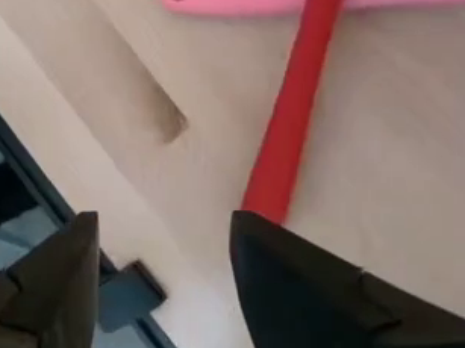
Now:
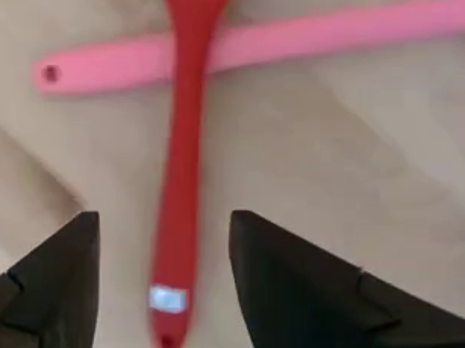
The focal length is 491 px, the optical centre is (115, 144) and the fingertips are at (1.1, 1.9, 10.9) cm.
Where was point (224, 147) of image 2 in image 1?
[346, 86]
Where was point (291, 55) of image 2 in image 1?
[438, 0]
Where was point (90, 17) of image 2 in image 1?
out of view
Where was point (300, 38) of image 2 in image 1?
out of view
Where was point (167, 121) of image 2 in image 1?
[287, 55]
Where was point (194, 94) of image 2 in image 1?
[322, 31]
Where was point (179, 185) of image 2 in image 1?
[287, 119]
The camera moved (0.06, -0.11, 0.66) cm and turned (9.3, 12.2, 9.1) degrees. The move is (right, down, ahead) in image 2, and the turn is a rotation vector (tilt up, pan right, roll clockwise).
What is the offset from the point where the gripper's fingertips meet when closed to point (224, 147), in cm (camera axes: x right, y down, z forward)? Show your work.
Same point in image 1: (346, 86)
Lens distortion: small
With the camera's turn undone = (346, 86) rotated by (-9.3, -12.2, -9.1) degrees = (222, 142)
Disparity in y = 142 - 147 = -5 px, too small to triangulate
Depth by eye: about 16.7 cm
Right of the camera = (x - centre x) * depth / focal length = (224 - 115) * 16.7 / 491 = 3.7 cm
Down from the camera = (y - centre y) * depth / focal length = (147 - 144) * 16.7 / 491 = 0.1 cm
Offset = (right, down, depth) - fingertips = (3.7, 0.1, 16.7) - (1.1, 1.9, 10.9) = (2.6, -1.8, 5.8) cm
Would the fingertips close on that exact spot? no
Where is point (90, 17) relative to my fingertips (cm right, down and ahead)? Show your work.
Same point in image 1: out of view, so can't triangulate
Depth by eye: about 16.9 cm
Right of the camera = (x - centre x) * depth / focal length = (90 - 115) * 16.9 / 491 = -0.9 cm
Down from the camera = (y - centre y) * depth / focal length = (17 - 144) * 16.9 / 491 = -4.4 cm
Offset = (right, down, depth) - fingertips = (-0.9, -4.4, 16.9) - (1.1, 1.9, 10.9) = (-2.0, -6.3, 6.0) cm
Would the fingertips close on that exact spot? no
